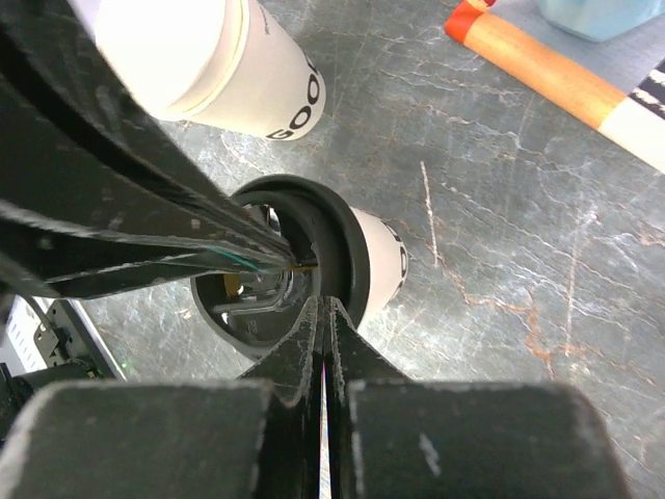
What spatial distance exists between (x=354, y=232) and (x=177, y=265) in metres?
0.069

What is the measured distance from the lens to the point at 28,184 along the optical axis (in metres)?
0.075

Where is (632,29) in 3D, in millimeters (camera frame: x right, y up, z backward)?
(159, 116, -212)

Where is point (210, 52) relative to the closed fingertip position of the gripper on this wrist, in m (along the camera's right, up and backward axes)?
(-0.052, 0.110, -0.033)

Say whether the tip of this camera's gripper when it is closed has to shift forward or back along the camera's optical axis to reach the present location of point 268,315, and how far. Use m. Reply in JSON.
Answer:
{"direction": "forward", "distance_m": 0.026}

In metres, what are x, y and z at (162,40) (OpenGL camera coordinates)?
(-0.082, 0.102, -0.195)

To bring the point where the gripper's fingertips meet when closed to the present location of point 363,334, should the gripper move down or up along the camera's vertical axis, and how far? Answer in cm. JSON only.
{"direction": "down", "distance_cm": 3.8}

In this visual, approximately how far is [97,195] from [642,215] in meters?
0.251

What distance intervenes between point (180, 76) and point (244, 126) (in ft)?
0.216

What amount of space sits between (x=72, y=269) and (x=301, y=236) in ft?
0.263

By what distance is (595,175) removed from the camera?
22.3cm

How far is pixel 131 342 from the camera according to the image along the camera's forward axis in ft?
1.298

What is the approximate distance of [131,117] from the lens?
103 millimetres

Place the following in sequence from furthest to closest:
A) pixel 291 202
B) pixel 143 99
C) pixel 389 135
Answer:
pixel 389 135 > pixel 143 99 > pixel 291 202

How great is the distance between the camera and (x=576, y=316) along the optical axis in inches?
8.98

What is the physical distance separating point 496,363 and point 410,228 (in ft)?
0.326

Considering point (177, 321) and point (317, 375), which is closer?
point (317, 375)

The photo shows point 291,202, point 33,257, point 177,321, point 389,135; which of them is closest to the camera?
point 33,257

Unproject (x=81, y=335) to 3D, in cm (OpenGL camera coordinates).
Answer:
(-25.7, -8.8, -41.5)

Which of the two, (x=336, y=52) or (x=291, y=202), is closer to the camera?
(x=291, y=202)

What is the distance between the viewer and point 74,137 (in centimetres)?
9.1

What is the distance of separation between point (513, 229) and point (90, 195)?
0.733ft

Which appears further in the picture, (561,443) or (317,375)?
(317,375)

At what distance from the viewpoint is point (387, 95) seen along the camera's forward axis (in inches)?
10.91

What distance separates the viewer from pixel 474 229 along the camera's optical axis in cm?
25.2

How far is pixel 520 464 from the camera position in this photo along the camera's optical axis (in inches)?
1.17

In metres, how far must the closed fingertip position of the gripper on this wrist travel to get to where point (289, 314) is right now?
0.027
